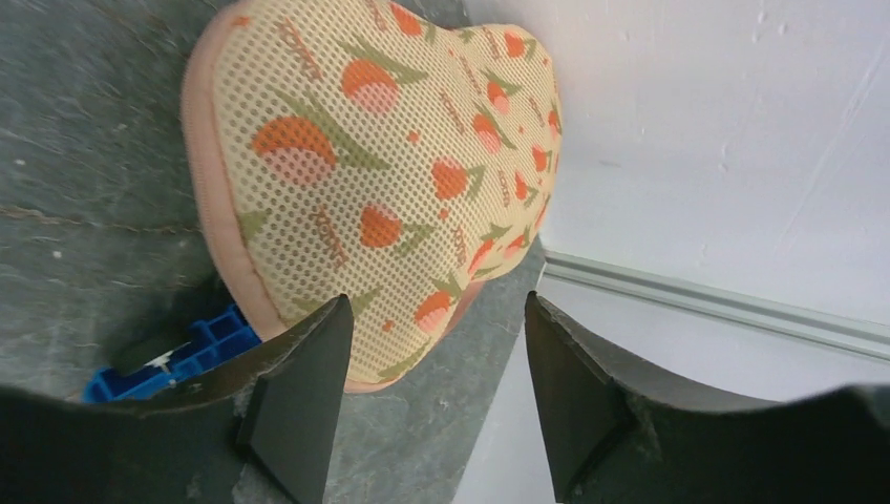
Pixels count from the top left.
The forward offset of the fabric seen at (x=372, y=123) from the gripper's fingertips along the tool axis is 6.7 centimetres.
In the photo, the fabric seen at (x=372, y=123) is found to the left of the gripper.
